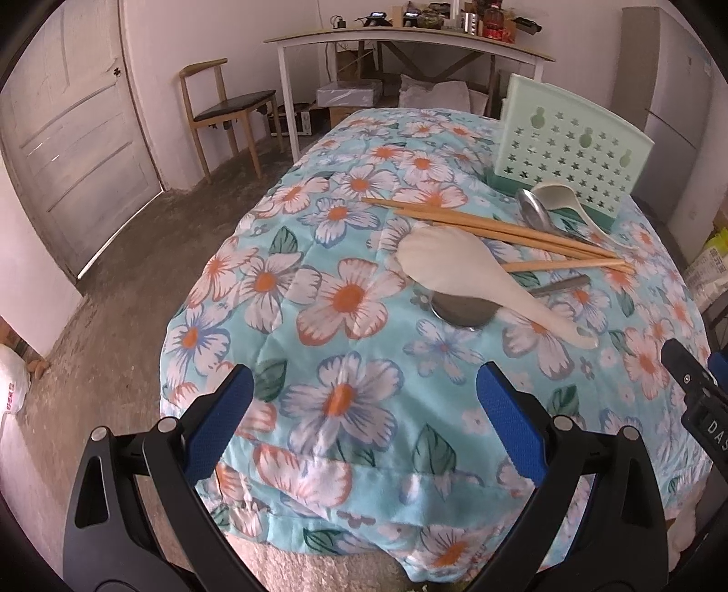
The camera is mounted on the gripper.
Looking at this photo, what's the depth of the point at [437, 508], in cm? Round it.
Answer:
9
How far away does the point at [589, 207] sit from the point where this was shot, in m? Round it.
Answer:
0.24
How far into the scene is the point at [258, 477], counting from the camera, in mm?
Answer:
117
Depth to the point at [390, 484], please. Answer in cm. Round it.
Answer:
10
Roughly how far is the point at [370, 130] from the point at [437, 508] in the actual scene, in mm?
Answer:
444
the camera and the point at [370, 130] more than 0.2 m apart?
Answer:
Yes.
